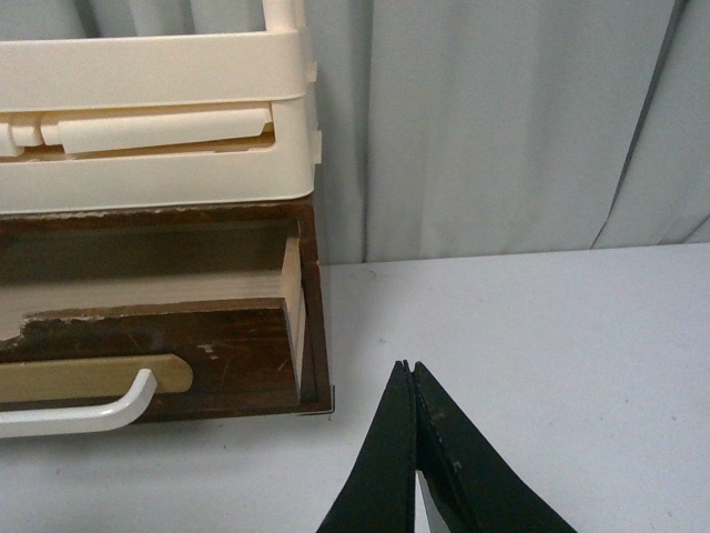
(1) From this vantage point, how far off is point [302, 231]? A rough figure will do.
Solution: 12 inches
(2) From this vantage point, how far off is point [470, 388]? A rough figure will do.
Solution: 17 inches
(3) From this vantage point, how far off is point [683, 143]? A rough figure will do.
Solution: 22 inches
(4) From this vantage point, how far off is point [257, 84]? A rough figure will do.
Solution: 10 inches
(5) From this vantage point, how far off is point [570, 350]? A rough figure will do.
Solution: 19 inches
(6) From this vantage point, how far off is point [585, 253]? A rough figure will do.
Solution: 25 inches
